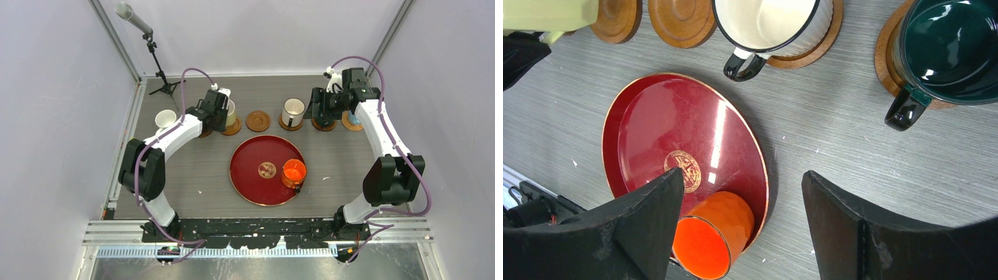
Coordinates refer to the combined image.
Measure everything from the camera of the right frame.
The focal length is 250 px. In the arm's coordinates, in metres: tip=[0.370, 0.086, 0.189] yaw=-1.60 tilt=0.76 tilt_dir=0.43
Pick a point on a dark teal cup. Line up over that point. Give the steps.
Dark teal cup: at (952, 47)
Where the gripper would land: (800, 130)
Offset right in the picture ≈ 0.137 m
Offset up in the picture ≈ 0.087 m
Picture right, in the arm's axes = (cos(yaw), sin(yaw)) = (cos(-1.60), sin(-1.60)) = (-0.029, -1.000)
Picture up, in the arm's axes = (-sin(yaw), cos(yaw)) = (1.000, -0.029)
Move = offset right × picture right + offset up × picture up = 0.137 × (-0.029, -1.000) + 0.087 × (1.000, -0.029) = (0.083, -0.140) m
Target = tip + move = (0.370, 0.086) + (0.083, -0.140) = (0.453, -0.054) m
Distance to move = √(0.083² + (-0.140)²) = 0.163 m
Lined up already (within 0.02 m)? 0.163 ≥ 0.02, so no
